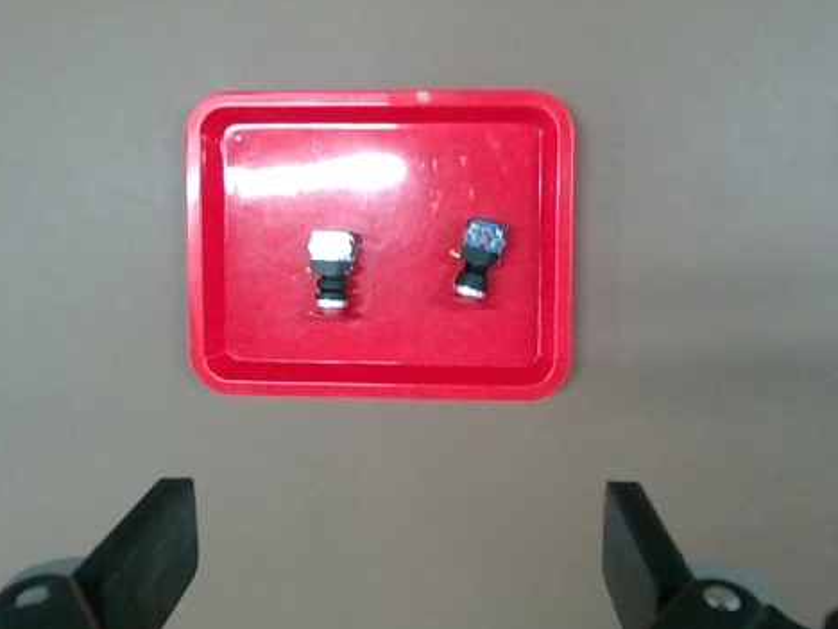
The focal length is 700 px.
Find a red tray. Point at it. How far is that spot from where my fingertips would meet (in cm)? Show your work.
Where the fingertips would meet: pixel (400, 522), depth ~ 16.4 cm
Red tray: pixel (393, 167), depth ~ 62.0 cm
Ahead = object depth - fingertip depth = 62.0 - 16.4 = 45.6 cm
Right of the fingertips ~ -3.5 cm
Down from the fingertips ~ -14.5 cm
Distance = sqrt(ahead**2 + right**2 + down**2) = sqrt(45.6**2 + (-3.5)**2 + (-14.5)**2) = 48.0 cm
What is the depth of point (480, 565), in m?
0.641
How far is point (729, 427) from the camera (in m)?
0.623
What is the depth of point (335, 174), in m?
0.623
